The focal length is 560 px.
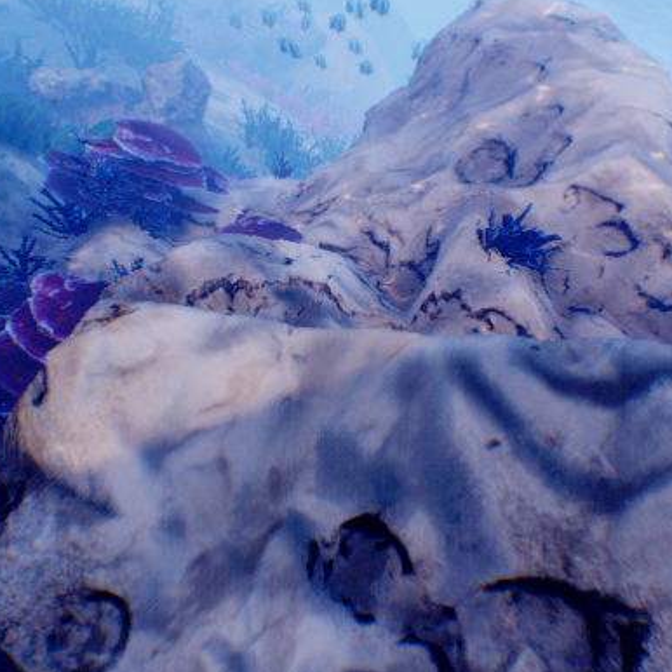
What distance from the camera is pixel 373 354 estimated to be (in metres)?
2.84

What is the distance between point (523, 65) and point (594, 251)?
2.75 meters

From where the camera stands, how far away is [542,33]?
6.58m

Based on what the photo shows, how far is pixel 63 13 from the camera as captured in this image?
13771 millimetres

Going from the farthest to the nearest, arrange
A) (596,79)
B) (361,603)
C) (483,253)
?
1. (596,79)
2. (483,253)
3. (361,603)

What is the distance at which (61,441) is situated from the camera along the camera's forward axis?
281cm

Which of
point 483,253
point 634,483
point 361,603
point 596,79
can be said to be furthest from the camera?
point 596,79

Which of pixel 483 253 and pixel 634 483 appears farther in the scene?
pixel 483 253

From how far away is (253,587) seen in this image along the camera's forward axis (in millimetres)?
2664

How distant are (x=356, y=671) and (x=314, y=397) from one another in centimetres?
116

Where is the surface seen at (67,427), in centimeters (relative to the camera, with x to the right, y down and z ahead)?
(-134, 44, 280)

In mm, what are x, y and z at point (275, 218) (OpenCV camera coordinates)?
(-759, -1498, 6810)

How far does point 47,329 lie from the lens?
404 cm

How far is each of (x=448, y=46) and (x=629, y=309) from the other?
5033mm

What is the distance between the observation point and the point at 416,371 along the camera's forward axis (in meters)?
2.80

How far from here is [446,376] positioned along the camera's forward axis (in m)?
2.75

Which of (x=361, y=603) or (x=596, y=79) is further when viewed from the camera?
(x=596, y=79)

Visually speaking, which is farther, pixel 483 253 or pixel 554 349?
pixel 483 253

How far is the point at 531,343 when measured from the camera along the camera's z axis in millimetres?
2779

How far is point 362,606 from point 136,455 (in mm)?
1268

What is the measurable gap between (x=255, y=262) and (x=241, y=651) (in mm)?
2721

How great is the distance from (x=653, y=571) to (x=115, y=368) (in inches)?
101

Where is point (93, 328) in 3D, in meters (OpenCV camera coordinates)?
(-1.48, -0.06, 3.35)
